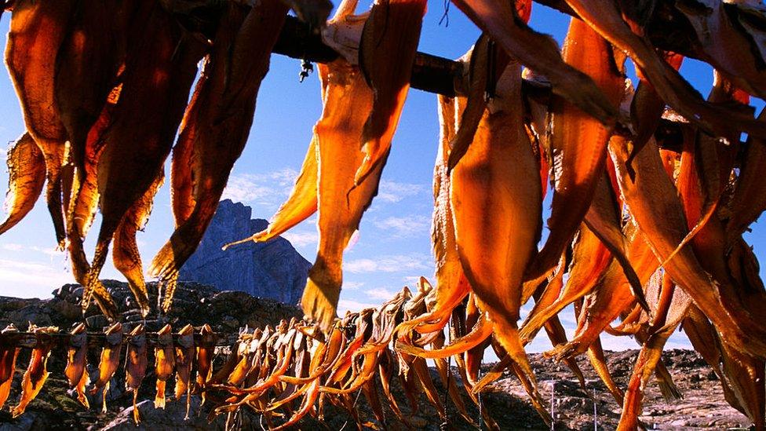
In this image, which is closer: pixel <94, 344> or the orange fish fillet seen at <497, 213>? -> orange fish fillet seen at <497, 213>
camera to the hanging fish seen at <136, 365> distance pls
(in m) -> 2.862
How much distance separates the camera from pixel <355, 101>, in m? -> 0.813
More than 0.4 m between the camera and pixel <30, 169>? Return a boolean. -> true
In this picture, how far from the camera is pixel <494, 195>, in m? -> 0.806
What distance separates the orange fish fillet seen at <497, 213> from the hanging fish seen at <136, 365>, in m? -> 2.498
